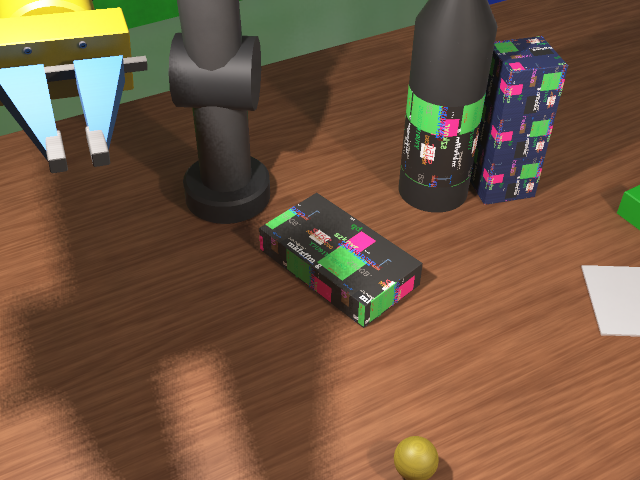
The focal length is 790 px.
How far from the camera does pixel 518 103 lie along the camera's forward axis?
0.896 m

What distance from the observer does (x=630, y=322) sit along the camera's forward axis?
2.793 ft

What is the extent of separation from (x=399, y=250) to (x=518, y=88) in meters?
0.223

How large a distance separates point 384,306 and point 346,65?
1.683 feet

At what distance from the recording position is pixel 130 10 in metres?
3.097

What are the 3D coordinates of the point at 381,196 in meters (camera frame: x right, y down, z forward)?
(0.078, -0.055, 1.004)

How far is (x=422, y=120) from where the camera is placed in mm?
902

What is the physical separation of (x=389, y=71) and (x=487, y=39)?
1.311 feet

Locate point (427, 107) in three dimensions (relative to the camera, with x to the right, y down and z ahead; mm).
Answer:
(120, -148, 887)

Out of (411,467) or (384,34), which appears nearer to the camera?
(411,467)

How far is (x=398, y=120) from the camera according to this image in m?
1.127

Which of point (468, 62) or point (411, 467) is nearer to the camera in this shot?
point (411, 467)

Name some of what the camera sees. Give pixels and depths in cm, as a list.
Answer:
- box (340, 258): 87.1 cm

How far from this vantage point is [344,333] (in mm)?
840

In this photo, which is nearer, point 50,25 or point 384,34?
point 50,25

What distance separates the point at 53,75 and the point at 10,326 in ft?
1.350

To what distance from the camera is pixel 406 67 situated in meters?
1.232

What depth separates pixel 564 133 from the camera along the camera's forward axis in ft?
3.636
